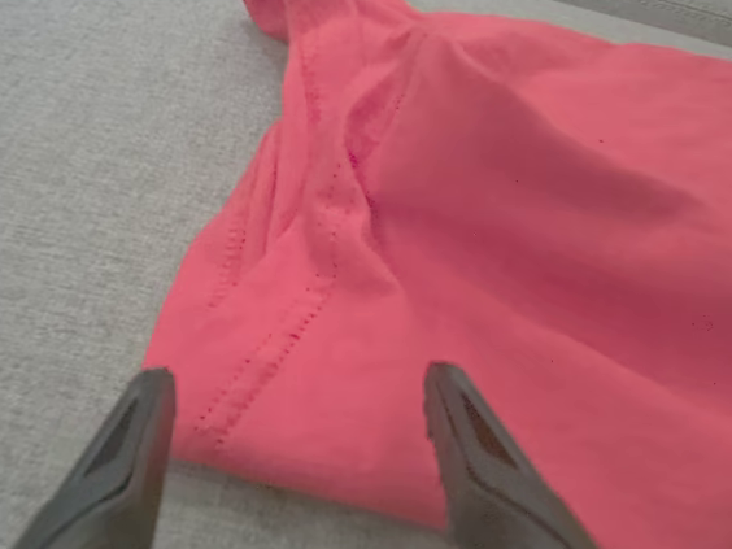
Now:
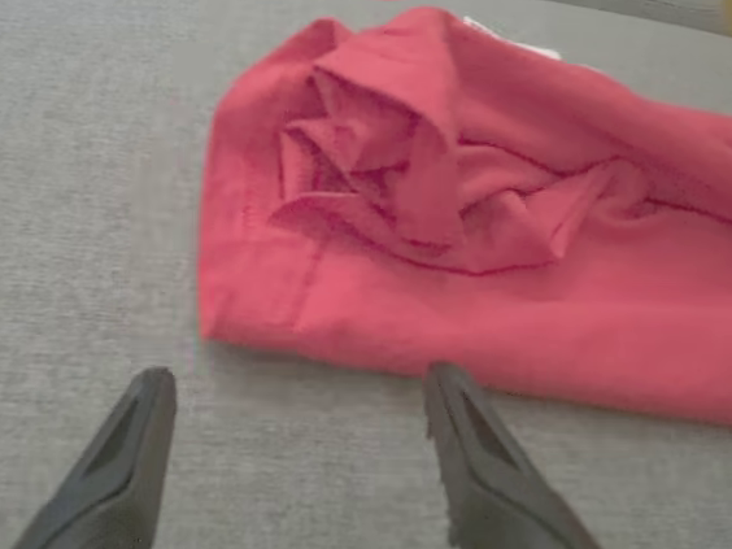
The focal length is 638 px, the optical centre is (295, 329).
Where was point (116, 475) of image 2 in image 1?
on the gripper
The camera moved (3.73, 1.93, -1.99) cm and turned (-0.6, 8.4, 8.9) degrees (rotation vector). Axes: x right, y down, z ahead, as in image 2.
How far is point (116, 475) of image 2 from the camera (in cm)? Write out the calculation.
Match in image 1: it moves with the camera, so can't triangulate
Depth ≈ 8.0 cm
